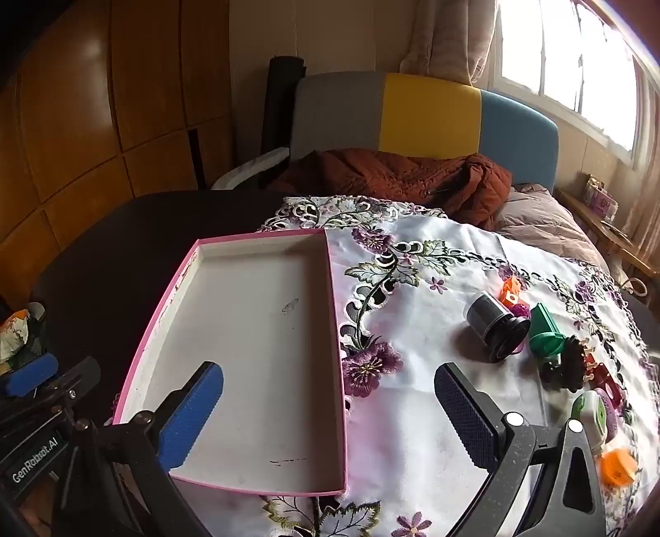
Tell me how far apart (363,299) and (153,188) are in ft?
3.444

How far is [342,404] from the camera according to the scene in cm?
15.5

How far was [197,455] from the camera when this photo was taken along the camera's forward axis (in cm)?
14.6

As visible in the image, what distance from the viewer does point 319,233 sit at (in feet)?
1.066

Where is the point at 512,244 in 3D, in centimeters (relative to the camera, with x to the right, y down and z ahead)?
(35.0, -8.5, 38.3)

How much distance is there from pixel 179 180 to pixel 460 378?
1262mm

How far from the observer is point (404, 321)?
0.248 meters

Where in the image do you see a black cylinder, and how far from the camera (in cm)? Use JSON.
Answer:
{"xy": [493, 326], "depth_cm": 20.2}

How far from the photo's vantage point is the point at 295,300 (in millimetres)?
271

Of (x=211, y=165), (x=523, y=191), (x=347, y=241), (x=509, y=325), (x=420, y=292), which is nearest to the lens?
(x=509, y=325)

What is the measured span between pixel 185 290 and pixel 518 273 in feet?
1.599

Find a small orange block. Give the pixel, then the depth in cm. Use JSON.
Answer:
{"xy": [512, 294], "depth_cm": 25.7}

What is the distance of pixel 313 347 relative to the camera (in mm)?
227

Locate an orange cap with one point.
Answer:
(618, 467)

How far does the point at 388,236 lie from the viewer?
37.3 cm

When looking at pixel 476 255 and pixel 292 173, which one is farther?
pixel 292 173

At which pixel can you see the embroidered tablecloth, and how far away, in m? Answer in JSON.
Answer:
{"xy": [417, 314], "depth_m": 0.255}

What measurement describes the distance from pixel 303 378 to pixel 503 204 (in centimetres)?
72.0

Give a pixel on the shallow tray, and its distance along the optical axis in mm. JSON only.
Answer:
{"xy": [264, 351], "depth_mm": 223}

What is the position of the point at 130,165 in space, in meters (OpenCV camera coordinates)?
(-0.766, -0.479, 0.668)

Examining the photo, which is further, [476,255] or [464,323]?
[476,255]

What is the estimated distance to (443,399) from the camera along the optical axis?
0.096 metres
